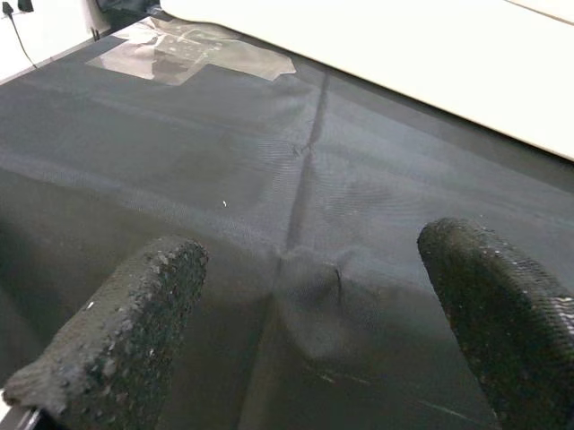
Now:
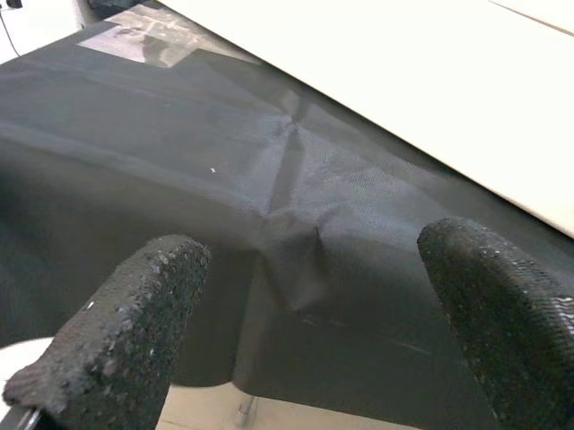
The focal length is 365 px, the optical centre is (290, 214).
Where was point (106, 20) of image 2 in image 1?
[114, 34]
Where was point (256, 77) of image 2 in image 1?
[270, 95]
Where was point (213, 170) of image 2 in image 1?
[224, 203]
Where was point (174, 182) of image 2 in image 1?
[183, 217]
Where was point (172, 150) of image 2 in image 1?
[181, 180]
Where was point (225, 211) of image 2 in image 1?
[237, 250]
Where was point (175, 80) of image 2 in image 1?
[185, 100]
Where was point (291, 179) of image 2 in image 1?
[307, 212]
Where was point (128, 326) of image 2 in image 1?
on the gripper
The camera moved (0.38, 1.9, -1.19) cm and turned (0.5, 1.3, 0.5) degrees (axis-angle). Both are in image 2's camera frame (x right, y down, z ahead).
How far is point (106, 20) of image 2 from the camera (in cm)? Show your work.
Match in image 1: (114, 34)
Lens distortion: small
With the camera's turn undone = (114, 34) rotated by (-0.5, -1.3, -0.5) degrees = (103, 38)
Parallax in y = 38 - 20 = 18 px
Pixels from centre = 38 - 214 = -176 px
Depth = (focal length * move down - pixels from centre * move ahead) / parallax = (365 * 1.9 - (-176) * (-1.19)) / 18 = (693.5 - 209.44) / 18 = 484.06 / 18 = 26.9 cm
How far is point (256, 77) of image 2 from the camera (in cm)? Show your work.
Match in image 1: (270, 95)
Lens distortion: small
With the camera's turn undone = (270, 95) rotated by (-0.5, -1.3, -0.5) degrees = (261, 99)
Parallax in y = 99 - 77 = 22 px
Pixels from centre = 99 - 214 = -115 px
Depth = (focal length * move down - pixels from centre * move ahead) / parallax = (365 * 1.9 - (-115) * (-1.19)) / 22 = (693.5 - 136.85) / 22 = 556.65 / 22 = 25.3 cm
